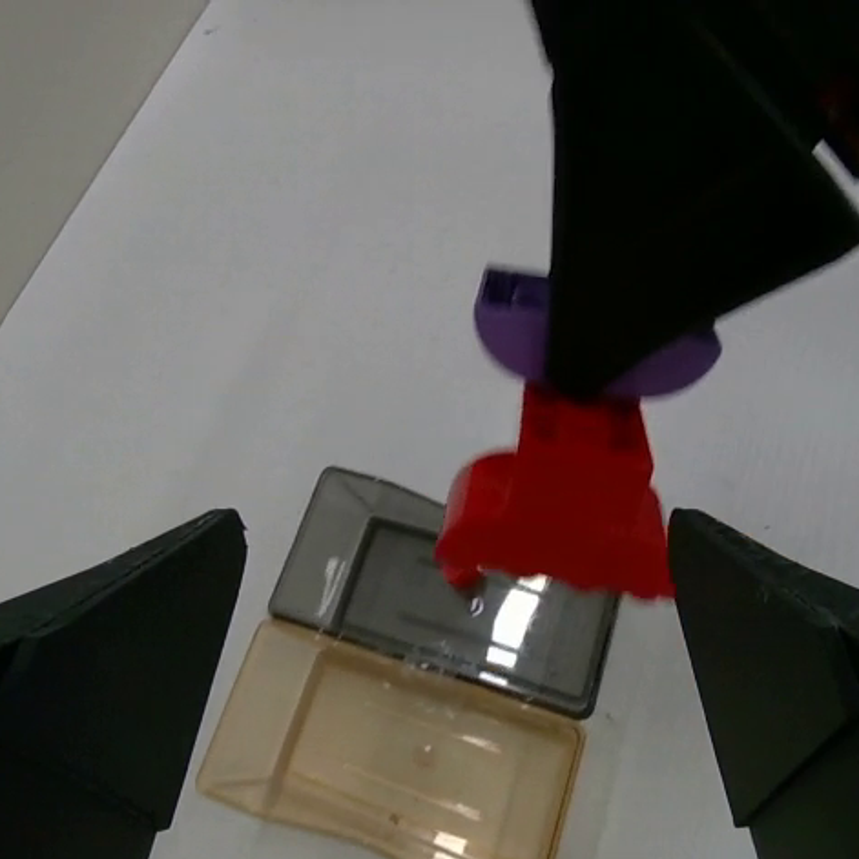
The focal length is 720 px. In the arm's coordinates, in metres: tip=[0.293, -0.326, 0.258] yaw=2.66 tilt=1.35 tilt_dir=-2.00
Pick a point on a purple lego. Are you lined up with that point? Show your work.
Purple lego: at (515, 300)
Where the gripper would land if lowered straight down: (571, 684)
Error right in the image ≈ 0.014 m, after correcting for the viewing angle (in raw pixels, the point is left of the landing spot)
Error up in the image ≈ 0.065 m
Image right, in the arm's axes = (cos(yaw), sin(yaw)) = (cos(2.66), sin(2.66)) = (-0.886, 0.463)
Image up, in the arm's axes = (-sin(yaw), cos(yaw)) = (-0.463, -0.886)
Move = error right · image right + error up · image up = 0.014 · (-0.886, 0.463) + 0.065 · (-0.463, -0.886) = (-0.042, -0.051) m
New position = tip + move = (0.293, -0.326) + (-0.042, -0.051) = (0.251, -0.377) m
Length of the move = √((-0.042)² + (-0.051)²) = 0.066 m
Lined up (within 0.02 m)? 0.066 ≥ 0.02, so no
